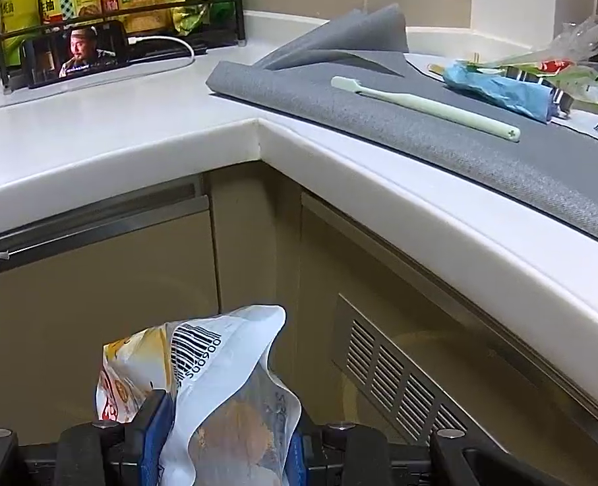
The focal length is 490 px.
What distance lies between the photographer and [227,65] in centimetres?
49.8

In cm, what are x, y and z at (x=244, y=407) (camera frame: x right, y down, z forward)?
(-1.3, 4.1, 12.0)

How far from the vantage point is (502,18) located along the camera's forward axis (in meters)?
0.66

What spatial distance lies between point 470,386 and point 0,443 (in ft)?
1.02

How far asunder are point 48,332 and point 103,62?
46.1cm

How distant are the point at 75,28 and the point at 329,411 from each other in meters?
0.65

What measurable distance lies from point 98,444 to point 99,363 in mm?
428

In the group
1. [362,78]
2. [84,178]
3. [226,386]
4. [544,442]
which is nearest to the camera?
[226,386]

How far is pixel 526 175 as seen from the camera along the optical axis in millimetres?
303

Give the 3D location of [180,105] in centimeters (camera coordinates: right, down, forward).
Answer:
(-11.9, -14.5, 49.2)

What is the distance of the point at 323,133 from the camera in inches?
15.75

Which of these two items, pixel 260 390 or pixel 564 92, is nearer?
pixel 260 390

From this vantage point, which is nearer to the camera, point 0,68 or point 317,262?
point 317,262

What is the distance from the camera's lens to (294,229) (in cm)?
48.6

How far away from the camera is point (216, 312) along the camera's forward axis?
528 mm

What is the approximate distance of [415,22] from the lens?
0.65m

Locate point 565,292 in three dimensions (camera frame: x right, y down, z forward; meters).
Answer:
(0.135, 0.021, 0.222)

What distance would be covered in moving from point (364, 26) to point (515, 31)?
0.26 meters

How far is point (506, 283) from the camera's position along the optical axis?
250mm

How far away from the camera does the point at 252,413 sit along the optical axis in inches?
4.73

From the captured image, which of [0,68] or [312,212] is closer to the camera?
[312,212]

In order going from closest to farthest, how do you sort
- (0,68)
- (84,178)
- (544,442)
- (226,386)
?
(226,386) → (544,442) → (84,178) → (0,68)

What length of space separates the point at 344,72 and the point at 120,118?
25.5 centimetres
